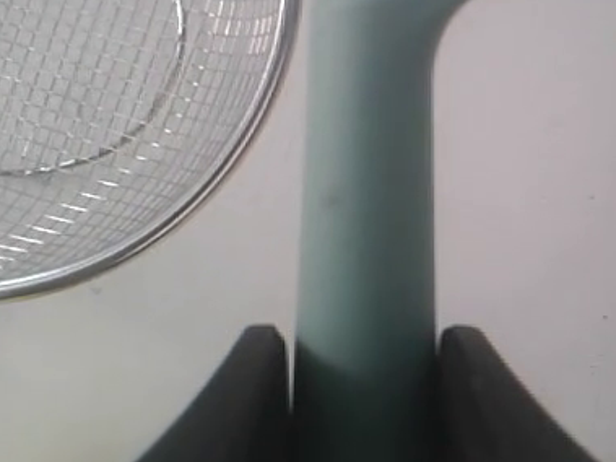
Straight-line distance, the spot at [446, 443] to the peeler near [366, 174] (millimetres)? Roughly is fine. roughly 38 millimeters
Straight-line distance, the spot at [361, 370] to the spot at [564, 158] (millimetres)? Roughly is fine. roughly 207 millimeters
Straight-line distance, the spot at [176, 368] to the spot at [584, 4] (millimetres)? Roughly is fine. roughly 204 millimeters
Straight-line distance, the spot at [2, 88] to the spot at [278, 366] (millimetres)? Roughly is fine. roughly 236 millimeters
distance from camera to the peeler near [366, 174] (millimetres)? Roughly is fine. roughly 112 millimeters
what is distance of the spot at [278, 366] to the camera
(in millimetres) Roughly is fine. roughly 106 millimeters
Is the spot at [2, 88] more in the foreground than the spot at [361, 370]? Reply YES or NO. NO
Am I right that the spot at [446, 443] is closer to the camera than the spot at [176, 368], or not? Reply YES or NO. YES
